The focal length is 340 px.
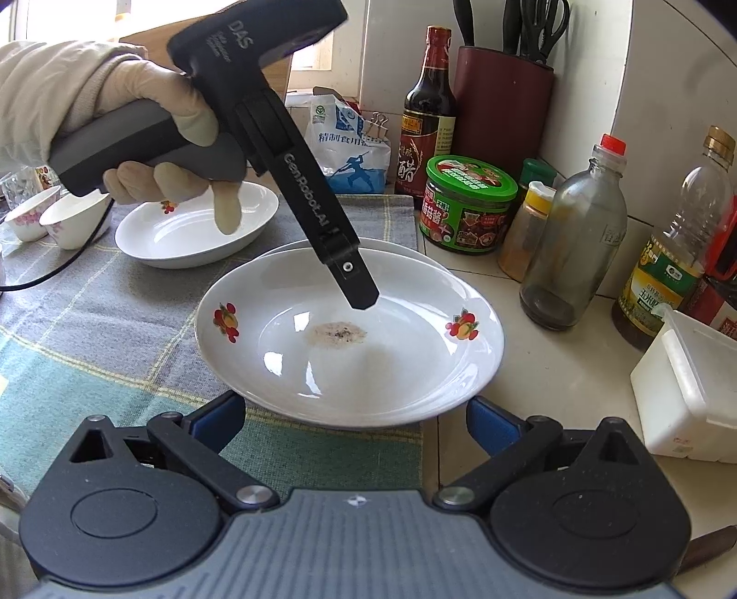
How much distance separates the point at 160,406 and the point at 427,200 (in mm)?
316

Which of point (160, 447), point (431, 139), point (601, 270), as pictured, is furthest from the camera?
point (431, 139)

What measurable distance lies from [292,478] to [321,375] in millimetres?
59

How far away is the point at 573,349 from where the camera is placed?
0.847 ft

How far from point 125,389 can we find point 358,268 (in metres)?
0.178

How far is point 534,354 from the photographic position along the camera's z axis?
0.251 metres

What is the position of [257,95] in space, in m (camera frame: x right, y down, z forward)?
(-0.042, -0.094, 0.122)

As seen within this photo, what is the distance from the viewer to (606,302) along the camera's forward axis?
316 mm

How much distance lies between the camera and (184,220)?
36.4 cm

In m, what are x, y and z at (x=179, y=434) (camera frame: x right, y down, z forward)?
(-0.044, 0.030, 0.074)

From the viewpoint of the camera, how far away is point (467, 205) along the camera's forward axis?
1.035 ft

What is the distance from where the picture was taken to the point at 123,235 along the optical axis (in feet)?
0.958

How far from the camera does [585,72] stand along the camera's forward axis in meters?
0.232

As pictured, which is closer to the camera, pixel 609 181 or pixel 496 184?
pixel 609 181

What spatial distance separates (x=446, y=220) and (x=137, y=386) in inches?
12.47

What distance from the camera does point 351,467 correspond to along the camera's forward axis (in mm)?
176

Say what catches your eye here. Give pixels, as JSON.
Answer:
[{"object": "brown stain", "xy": [339, 333]}, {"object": "oil bottle", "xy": [676, 248]}]

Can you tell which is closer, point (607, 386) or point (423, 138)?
point (607, 386)
